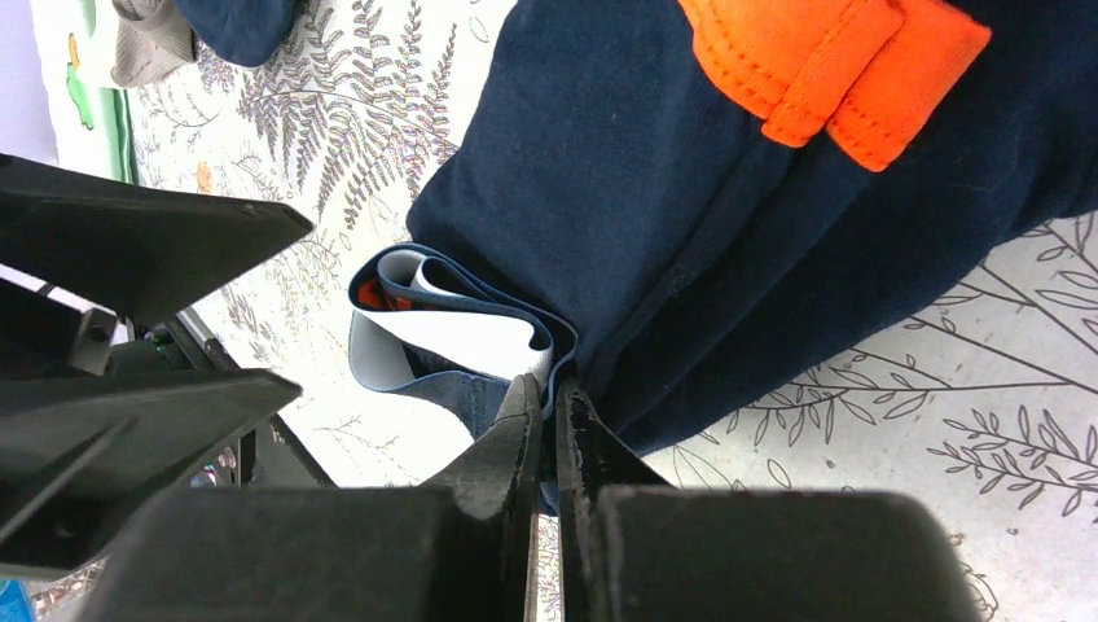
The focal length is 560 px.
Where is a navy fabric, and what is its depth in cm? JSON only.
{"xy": [721, 252], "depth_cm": 9.9}
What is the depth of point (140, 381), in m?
0.127
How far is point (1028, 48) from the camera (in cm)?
8.2
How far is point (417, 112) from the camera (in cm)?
18.1
